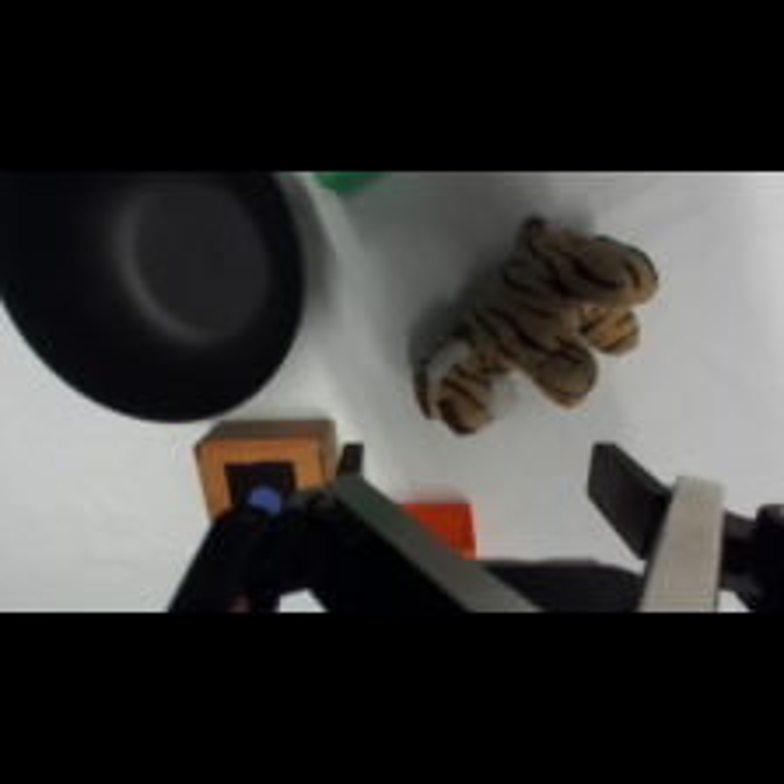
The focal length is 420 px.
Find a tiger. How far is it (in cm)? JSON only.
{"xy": [533, 323], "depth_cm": 21.3}
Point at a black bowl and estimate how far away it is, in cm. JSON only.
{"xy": [148, 288], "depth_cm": 28.6}
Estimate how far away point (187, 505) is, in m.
0.34
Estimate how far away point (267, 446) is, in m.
0.28
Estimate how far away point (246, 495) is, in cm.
29.5
